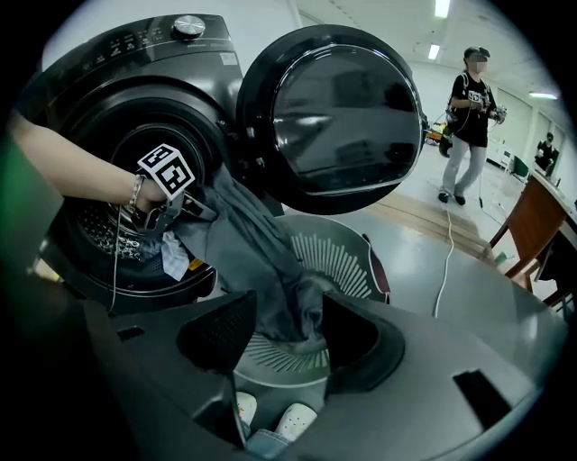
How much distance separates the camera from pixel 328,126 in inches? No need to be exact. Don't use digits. nine inches
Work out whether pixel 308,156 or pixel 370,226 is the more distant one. pixel 370,226
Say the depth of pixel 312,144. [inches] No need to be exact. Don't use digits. nine inches
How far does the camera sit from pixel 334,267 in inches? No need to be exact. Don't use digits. fifteen inches
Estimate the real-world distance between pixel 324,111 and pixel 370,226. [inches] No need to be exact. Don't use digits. twenty-three inches
